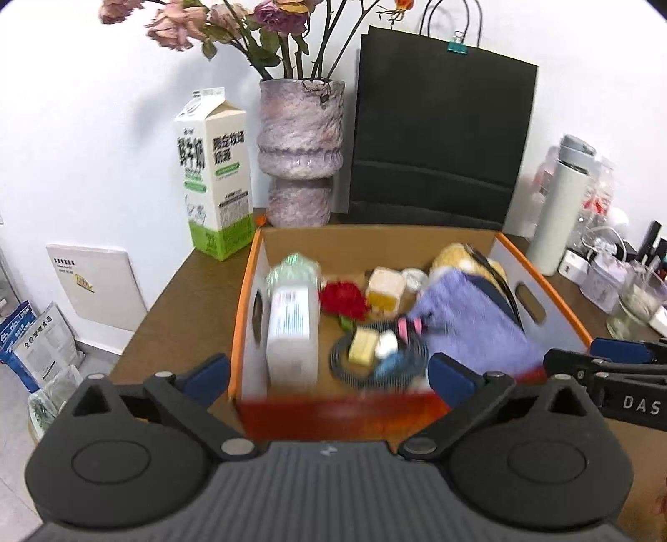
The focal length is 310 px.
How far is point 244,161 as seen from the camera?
1.254ft

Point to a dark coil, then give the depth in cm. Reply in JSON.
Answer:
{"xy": [375, 355], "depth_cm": 28.6}

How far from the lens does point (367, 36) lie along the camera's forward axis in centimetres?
31.9

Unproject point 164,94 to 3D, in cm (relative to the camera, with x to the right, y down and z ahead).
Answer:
(-32.2, -35.9, 46.6)

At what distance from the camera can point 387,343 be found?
289 millimetres

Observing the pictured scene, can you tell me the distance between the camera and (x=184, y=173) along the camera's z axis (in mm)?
366

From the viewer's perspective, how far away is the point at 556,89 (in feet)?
1.23

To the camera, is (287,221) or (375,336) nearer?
(375,336)

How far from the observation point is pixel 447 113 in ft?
1.20

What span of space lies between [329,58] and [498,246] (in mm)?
382

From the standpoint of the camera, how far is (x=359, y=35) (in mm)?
379

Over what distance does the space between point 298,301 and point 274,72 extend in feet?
1.09

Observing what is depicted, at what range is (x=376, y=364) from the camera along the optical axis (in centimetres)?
28.1

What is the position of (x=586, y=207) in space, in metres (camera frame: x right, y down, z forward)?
(0.505, -0.141, 0.447)

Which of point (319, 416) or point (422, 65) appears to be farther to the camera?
point (422, 65)

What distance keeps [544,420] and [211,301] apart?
0.35 meters

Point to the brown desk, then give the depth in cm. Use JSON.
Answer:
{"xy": [184, 300], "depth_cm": 35.3}

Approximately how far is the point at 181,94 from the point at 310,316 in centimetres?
51.3

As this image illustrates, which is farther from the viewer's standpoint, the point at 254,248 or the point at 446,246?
the point at 446,246
